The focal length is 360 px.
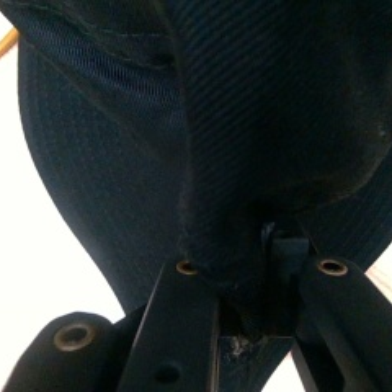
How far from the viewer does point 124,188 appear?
164mm

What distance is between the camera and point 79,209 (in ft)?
0.549

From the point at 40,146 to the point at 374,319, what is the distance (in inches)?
6.20

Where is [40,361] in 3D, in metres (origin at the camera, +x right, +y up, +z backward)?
(-0.023, -0.025, -0.054)

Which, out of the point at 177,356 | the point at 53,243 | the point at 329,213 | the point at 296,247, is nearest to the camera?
the point at 177,356

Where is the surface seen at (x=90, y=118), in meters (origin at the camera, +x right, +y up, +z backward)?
(-0.049, 0.036, -0.166)

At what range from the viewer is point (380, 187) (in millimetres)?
152

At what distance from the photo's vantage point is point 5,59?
0.674ft

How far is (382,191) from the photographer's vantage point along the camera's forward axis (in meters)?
0.152

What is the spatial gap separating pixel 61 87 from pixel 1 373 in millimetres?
166

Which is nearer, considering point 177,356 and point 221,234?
point 177,356

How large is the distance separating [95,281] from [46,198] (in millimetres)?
55

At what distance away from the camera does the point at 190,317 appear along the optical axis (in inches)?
2.50

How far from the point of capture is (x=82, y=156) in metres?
0.166

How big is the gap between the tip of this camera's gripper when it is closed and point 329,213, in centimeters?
5.6

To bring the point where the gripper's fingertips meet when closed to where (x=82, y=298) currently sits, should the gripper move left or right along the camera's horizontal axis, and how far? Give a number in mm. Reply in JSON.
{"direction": "left", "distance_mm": 77}

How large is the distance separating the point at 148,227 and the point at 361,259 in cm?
9.5

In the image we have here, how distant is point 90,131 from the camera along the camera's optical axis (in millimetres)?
166

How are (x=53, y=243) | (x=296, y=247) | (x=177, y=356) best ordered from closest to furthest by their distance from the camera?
(x=177, y=356), (x=296, y=247), (x=53, y=243)

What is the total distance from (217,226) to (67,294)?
15.6 cm

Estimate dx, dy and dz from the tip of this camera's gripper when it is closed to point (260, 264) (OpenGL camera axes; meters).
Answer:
(0.003, -0.009, 0.030)

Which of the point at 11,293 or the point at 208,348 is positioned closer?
the point at 208,348

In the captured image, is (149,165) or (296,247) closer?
(296,247)

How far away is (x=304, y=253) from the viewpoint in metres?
0.081

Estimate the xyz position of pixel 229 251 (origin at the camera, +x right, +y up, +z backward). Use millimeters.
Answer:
(8, -12, -80)

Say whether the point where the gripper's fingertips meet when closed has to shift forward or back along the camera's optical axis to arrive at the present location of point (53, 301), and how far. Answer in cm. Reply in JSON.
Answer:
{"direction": "forward", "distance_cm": 9.4}

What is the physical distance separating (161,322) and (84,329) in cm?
1.3
